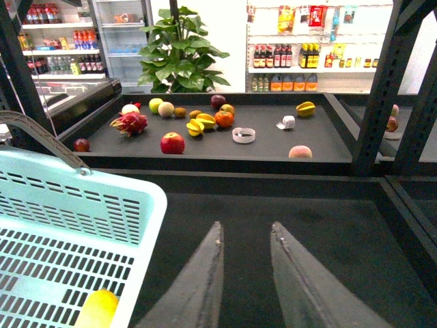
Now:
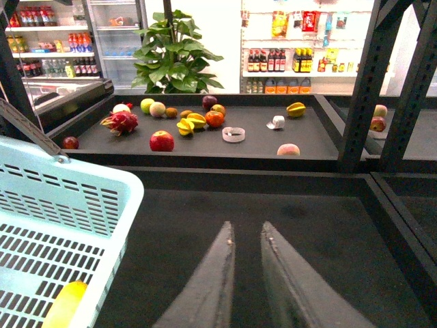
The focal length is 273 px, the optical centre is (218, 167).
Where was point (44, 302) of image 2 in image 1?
[70, 310]
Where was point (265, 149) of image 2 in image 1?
[276, 151]
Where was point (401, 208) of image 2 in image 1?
[418, 213]
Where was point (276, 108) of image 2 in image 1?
[285, 107]
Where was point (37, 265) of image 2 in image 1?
[61, 273]
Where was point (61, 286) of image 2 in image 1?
[86, 294]
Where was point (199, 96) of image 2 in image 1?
[208, 95]
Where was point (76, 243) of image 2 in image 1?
[97, 250]
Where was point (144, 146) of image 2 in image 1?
[154, 148]
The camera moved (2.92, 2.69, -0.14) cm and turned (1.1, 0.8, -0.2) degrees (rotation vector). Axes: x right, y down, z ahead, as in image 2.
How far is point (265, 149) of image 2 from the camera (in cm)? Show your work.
Match in image 1: (276, 151)
Lens distortion: small
Without the rotation = (276, 151) rotated by (-1.1, -0.8, 0.2) degrees = (272, 156)
Disparity in x = 272 - 265 = 7 px, too small to triangulate
Estimated depth ≈ 107.7 cm
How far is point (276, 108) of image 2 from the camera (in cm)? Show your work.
Match in image 1: (285, 107)
Lens distortion: small
Without the rotation = (285, 107) rotated by (-1.1, -0.8, 0.2) degrees = (281, 113)
Disparity in x = 281 - 276 = 5 px, too small to triangulate
Estimated depth ≈ 150.3 cm
